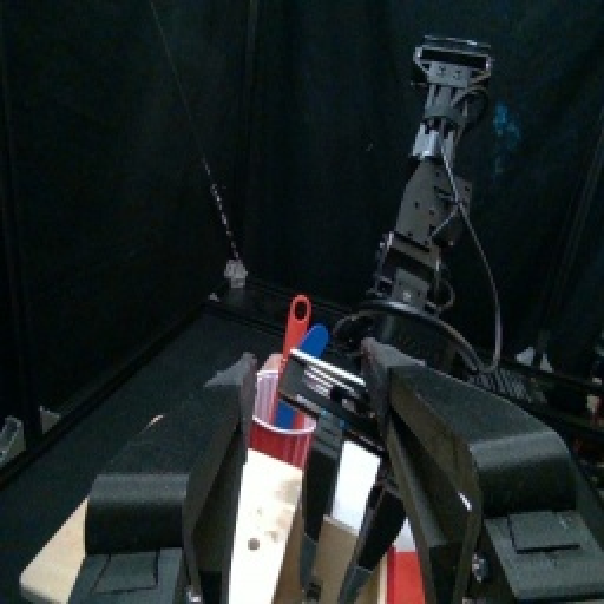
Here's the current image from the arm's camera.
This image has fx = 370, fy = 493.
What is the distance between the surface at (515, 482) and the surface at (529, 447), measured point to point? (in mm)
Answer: 7 mm
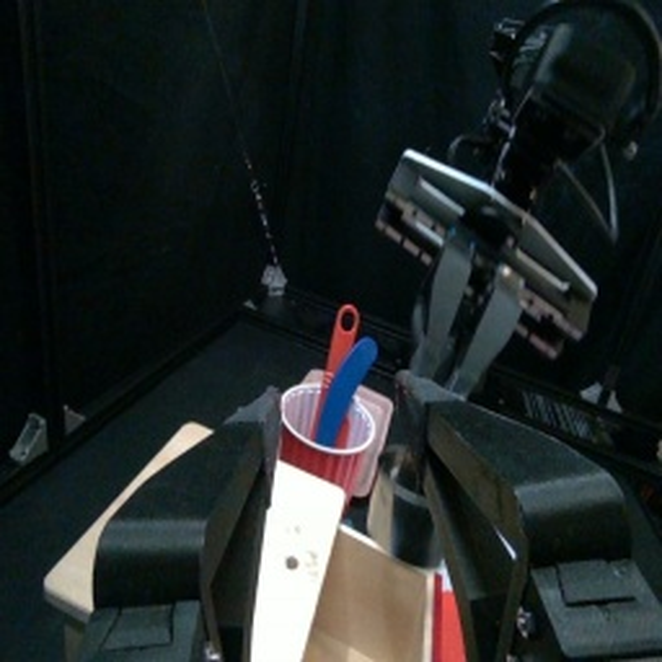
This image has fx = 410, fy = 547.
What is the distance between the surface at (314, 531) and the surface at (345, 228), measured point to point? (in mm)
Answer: 654 mm
